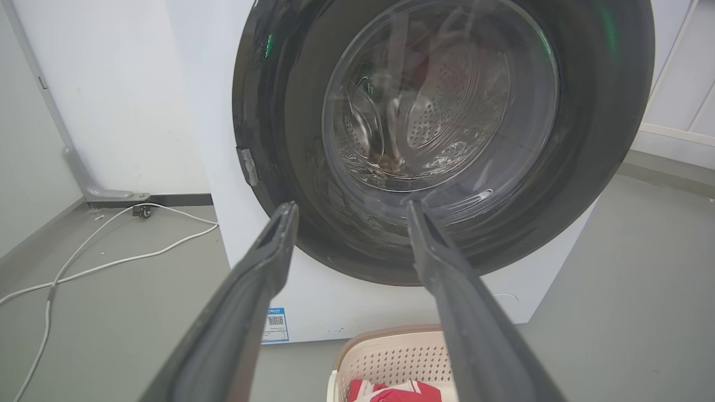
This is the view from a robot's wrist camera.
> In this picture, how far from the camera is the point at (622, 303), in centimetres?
72.2cm
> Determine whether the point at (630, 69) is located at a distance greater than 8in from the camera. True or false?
true
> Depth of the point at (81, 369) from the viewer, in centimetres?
57.6cm
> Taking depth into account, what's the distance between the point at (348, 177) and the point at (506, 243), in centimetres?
27.6cm
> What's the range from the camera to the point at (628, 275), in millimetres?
804mm
